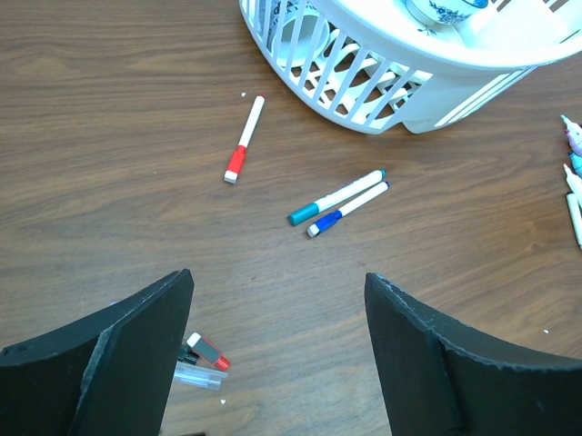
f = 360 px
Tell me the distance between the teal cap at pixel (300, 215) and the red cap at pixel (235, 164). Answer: Around 8.1 cm
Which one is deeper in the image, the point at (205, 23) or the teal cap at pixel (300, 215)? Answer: The point at (205, 23)
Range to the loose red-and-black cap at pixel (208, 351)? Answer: Around 29.3 cm
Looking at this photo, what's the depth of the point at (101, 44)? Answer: Around 37.4 cm
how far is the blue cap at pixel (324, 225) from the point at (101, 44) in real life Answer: Around 30.6 cm
